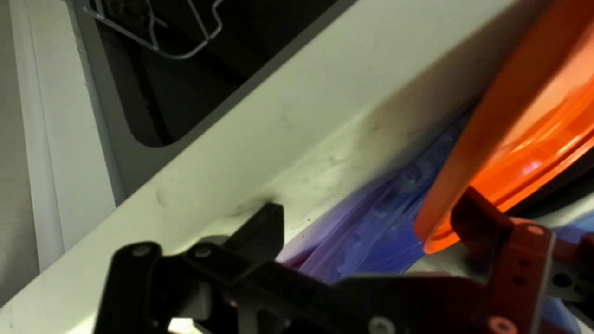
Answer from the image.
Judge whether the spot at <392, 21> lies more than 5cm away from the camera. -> yes
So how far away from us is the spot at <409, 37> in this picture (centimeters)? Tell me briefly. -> The camera is separated from the spot at <409, 37> by 11.7cm.
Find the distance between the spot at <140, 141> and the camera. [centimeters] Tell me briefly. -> The spot at <140, 141> lies at roughly 25.5cm from the camera.
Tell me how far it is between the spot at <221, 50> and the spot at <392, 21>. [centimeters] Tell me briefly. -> As the crow flies, the spot at <221, 50> to the spot at <392, 21> is 21.2cm.
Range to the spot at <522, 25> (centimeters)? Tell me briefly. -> Measured from the camera, the spot at <522, 25> is 11.3cm away.
